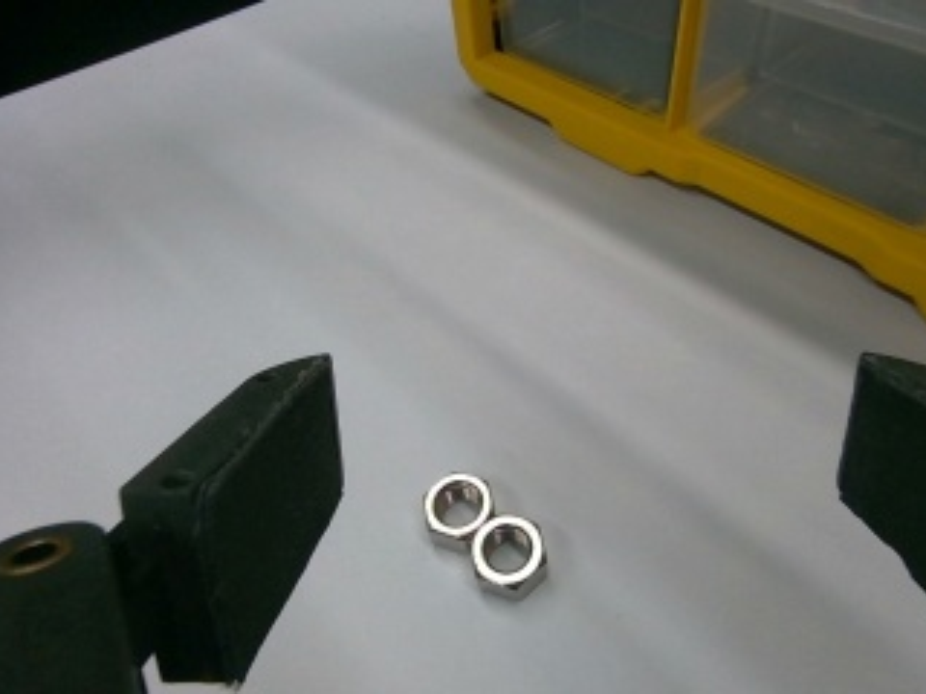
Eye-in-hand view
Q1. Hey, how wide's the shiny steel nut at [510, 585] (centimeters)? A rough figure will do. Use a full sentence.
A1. The shiny steel nut at [510, 585] is roughly 2 cm across.

